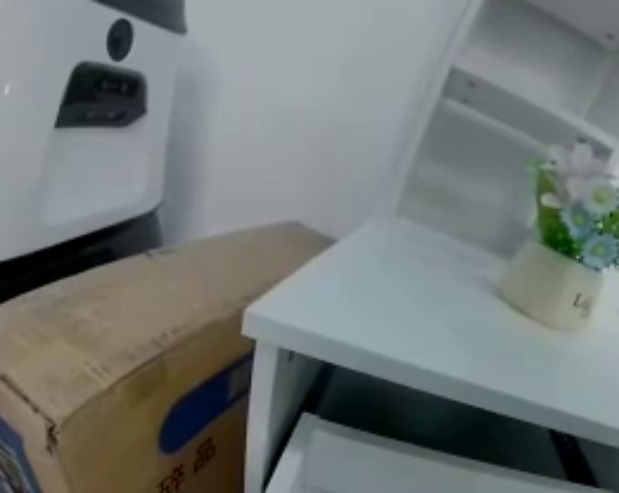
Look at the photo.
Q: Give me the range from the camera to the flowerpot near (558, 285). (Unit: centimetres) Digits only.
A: 31.0
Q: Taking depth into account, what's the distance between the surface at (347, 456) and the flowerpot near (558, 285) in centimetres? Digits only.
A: 27.3
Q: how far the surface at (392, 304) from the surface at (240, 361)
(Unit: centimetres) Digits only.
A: 22.6
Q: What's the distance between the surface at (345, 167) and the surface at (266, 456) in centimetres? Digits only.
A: 62.0
